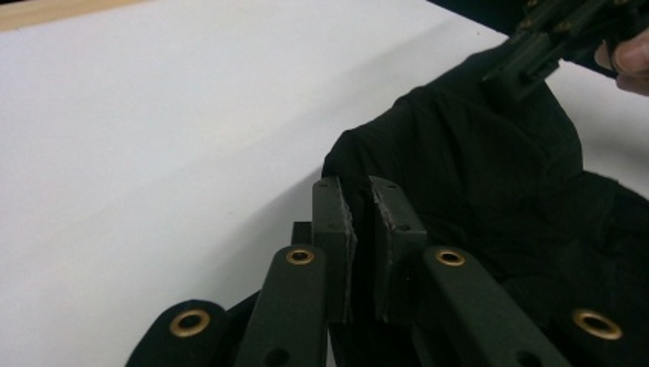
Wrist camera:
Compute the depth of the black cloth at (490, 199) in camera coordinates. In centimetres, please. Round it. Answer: approximately 18 cm
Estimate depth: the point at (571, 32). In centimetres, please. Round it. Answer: approximately 18 cm
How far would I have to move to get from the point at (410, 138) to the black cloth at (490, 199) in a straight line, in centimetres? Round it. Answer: approximately 6 cm
